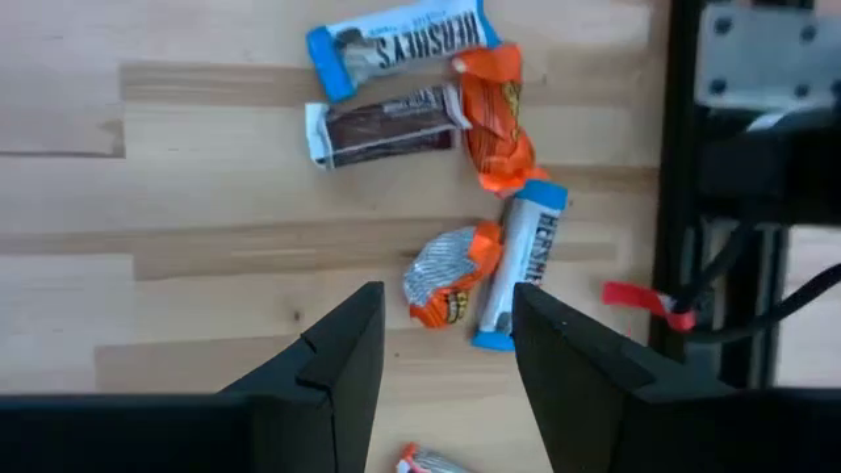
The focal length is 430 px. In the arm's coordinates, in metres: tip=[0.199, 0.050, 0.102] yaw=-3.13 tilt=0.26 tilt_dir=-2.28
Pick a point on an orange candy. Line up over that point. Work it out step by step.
Orange candy: pixel (443, 277)
Going straight down, the gripper lands at: (400, 232)
Gap right in the picture ≈ 0.019 m
Gap up in the picture ≈ -0.020 m
Picture right, in the arm's axes = (cos(yaw), sin(yaw)) = (cos(-3.13), sin(-3.13)) = (-1.000, -0.012)
Picture up, in the arm's axes = (-sin(yaw), cos(yaw)) = (0.012, -1.000)
Move = gap right × picture right + gap up × picture up = 0.019 × (-1.000, -0.012) + (-0.020) × (0.012, -1.000) = (-0.019, 0.020) m
Goal = tip + move = (0.199, 0.050) + (-0.019, 0.020) = (0.180, 0.070) m
Distance to move = √((-0.019)² + 0.020²) = 0.028 m
Lined up to begin with (within 0.02 m)? 0.028 ≥ 0.02, so no
